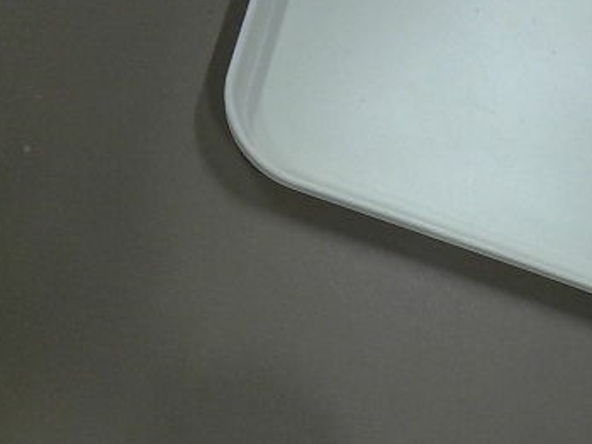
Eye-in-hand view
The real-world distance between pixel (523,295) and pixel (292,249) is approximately 10 cm.
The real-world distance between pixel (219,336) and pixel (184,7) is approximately 13 cm.
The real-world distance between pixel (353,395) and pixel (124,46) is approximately 15 cm.
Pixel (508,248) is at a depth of 33 cm.
